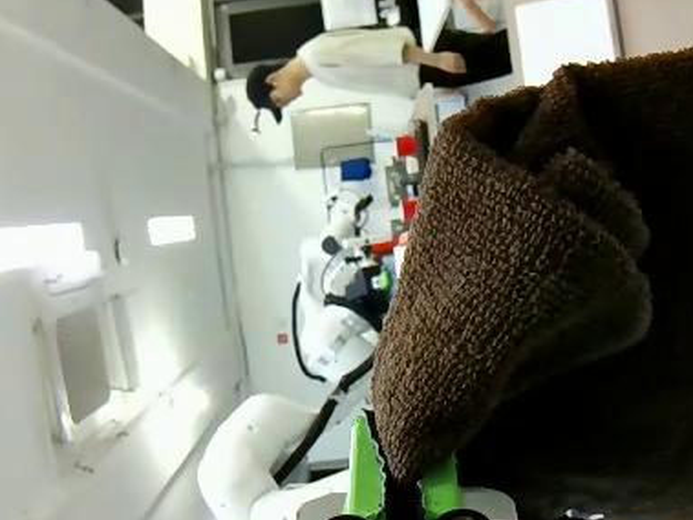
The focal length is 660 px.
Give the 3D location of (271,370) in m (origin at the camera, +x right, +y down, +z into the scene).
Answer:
(-0.720, 1.055, 6.312)

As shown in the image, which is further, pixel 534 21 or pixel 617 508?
pixel 534 21

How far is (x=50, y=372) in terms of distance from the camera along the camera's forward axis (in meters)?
2.753

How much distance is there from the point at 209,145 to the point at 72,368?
11.470ft

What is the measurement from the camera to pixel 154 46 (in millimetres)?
4752

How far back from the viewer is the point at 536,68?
2.346ft

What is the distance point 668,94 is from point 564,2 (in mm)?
632

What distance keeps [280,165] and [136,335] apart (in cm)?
296.6

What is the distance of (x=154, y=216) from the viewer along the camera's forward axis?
4.461 m

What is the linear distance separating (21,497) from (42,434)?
33.3 cm

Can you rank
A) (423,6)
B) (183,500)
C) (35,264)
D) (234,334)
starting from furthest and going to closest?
1. (234,334)
2. (183,500)
3. (35,264)
4. (423,6)

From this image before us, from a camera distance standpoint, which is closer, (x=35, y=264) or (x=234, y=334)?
(x=35, y=264)

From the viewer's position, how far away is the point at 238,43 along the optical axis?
6.390 m

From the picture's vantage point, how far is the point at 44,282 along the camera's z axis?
283.9 centimetres

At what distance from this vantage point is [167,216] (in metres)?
4.734

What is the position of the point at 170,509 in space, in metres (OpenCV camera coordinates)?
(-1.088, 1.528, 3.824)

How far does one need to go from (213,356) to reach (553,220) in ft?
17.819

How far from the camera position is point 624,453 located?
0.451 ft

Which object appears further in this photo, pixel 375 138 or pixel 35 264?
pixel 375 138

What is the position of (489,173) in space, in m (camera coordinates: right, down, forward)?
(0.024, -0.015, 0.113)

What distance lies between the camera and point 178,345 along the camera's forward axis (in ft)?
15.041

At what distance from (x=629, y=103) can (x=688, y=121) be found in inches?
0.49

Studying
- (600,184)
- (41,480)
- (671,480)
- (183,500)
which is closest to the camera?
(600,184)
